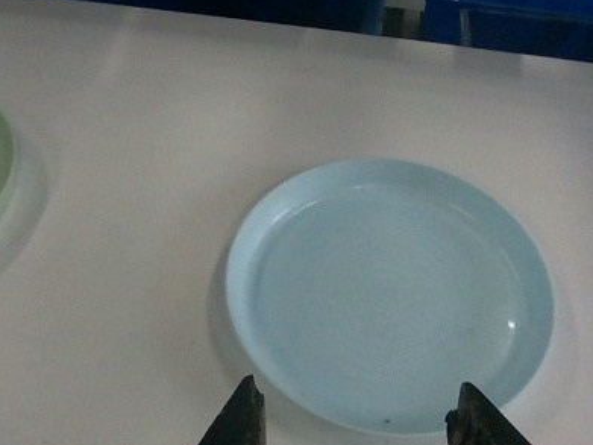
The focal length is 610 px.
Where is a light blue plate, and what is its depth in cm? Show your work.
Position in the image: (385, 286)
Endpoints: (228, 296), (551, 296)
Size in the image = 551 - 228 = 323 px
True size ~ 18.2 cm
Depth = focal length * true size / size in the image = 610 * 18.2 / 323 = 34.4 cm
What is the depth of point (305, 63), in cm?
48.5
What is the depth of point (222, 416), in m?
0.085
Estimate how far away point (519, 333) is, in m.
0.343
